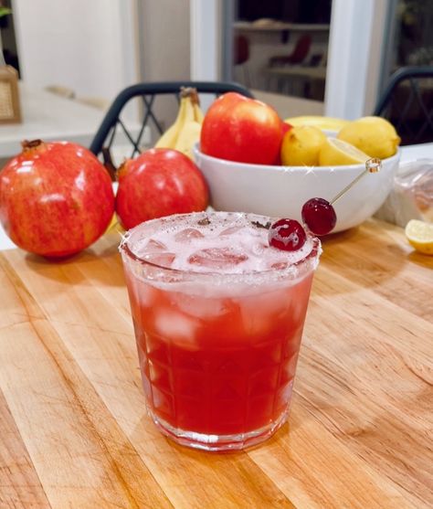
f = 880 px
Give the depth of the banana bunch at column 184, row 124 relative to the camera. 104.5 centimetres.
